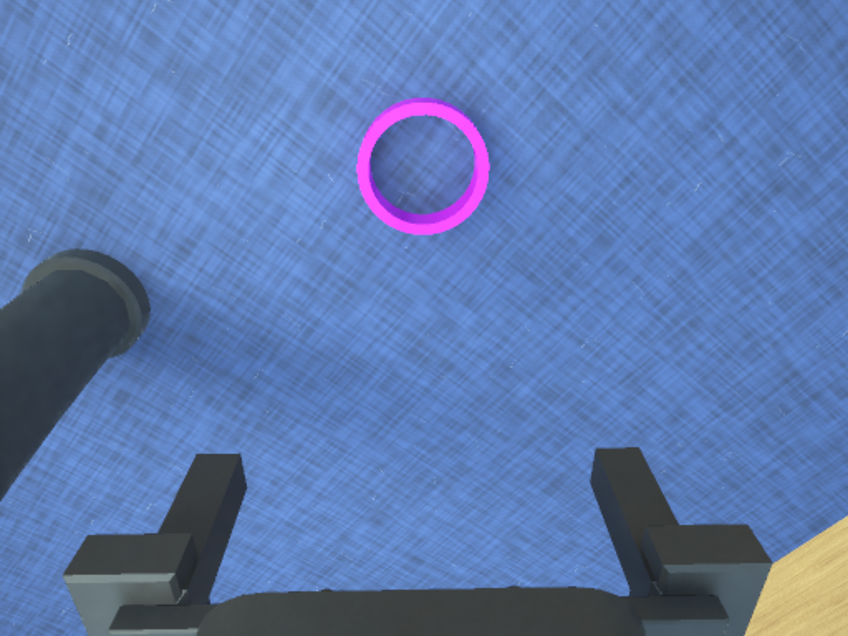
**Question:** Left or right: where is point 103,70 relative to the jaws? Reply in plain English.
**Answer:** With the gripper as reference, point 103,70 sits to the left.

**Question:** does the gripper's pointing line pass within 27mm of point 414,81
Yes or no?
**Answer:** no

**Question:** remaining TCP advance to the roll of tape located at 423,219 (millimeters)? Reply in plain English.
**Answer:** The forward offset of the roll of tape from the gripper's fingertips along the approach axis is 297mm.

**Question:** In the gripper's own coordinates, how far up or down is point 103,70 from its approach axis (millimeters)? Reply in plain English.
**Answer:** According to the wrist camera, point 103,70 sits relative to the claw's center line at 71mm up.

**Question:** so is point 348,201 left of the tool tip or what
Yes or no?
**Answer:** yes

**Question:** My fingers vs the roll of tape: how far apart, left to right (millimeters)? Reply in plain English.
**Answer:** The lateral offset of the roll of tape from the gripper fingertips is 6mm to the right.

